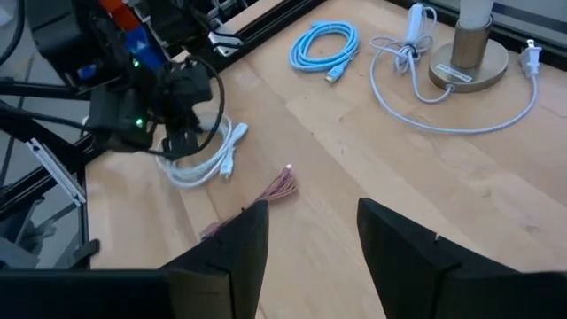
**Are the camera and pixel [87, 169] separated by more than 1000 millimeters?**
no

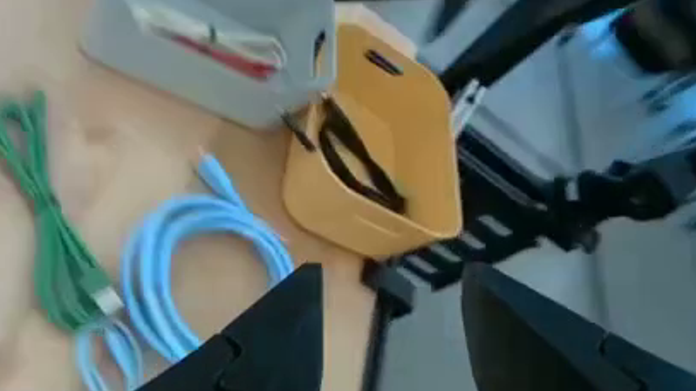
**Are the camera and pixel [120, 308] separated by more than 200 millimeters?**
yes

